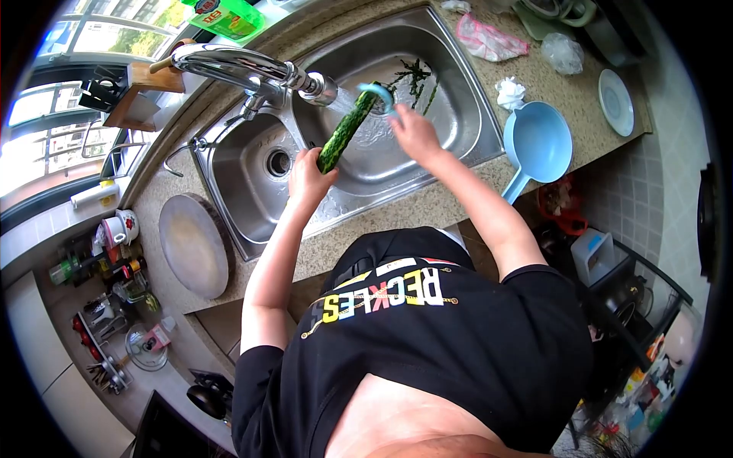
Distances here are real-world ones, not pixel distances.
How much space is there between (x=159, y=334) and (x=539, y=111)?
189.7 centimetres

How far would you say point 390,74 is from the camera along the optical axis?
0.61 metres

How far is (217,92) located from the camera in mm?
482

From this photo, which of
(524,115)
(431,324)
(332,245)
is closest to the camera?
(431,324)

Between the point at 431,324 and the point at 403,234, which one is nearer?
the point at 431,324

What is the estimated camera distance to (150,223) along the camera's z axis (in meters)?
0.71

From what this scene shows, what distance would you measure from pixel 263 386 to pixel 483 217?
396 millimetres

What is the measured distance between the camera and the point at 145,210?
2.276ft

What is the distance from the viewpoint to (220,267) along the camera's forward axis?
619 millimetres

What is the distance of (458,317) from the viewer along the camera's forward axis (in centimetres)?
17.7

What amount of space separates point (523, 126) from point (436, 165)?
0.21 m

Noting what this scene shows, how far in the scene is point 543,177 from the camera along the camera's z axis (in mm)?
369

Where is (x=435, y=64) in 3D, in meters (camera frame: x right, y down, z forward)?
(0.233, -0.480, 0.563)

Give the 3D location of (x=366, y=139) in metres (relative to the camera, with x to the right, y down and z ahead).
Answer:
(0.026, -0.257, 0.687)

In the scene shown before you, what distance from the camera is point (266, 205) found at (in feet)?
2.54

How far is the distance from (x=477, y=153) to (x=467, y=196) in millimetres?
187

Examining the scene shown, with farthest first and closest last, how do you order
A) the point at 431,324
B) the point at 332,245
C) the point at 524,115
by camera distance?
1. the point at 332,245
2. the point at 524,115
3. the point at 431,324

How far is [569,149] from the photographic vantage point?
33.1 cm

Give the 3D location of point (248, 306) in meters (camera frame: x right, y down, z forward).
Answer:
(-0.178, 0.134, 0.339)

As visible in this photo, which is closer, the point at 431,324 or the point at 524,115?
the point at 431,324

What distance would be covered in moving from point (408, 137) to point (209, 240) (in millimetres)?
604

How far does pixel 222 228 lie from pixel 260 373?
51.4cm
